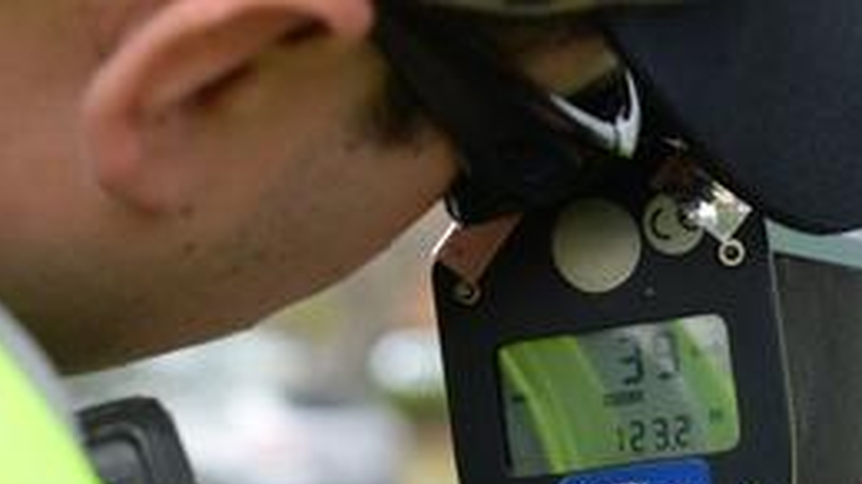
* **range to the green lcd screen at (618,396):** 85.6 cm
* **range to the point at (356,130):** 75.8 cm
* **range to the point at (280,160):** 74.9 cm
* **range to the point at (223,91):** 72.8 cm
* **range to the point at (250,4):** 70.3 cm
